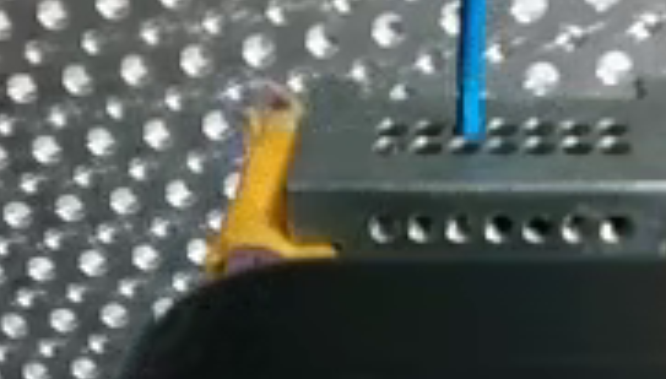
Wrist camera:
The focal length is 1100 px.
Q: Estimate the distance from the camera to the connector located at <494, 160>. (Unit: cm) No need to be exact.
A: Looks like 12 centimeters.
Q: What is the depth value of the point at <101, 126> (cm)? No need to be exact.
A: Depth: 36 centimeters.
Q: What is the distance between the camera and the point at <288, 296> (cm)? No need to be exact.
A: Its depth is about 9 centimeters.
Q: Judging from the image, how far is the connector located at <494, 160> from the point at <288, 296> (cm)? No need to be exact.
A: I'd say 4 centimeters.
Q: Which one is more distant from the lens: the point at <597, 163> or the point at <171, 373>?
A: The point at <597, 163> is further.
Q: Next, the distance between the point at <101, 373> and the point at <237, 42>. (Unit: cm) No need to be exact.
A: Straight line: 14 centimeters.
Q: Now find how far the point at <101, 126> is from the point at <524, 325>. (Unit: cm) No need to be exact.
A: I get 29 centimeters.
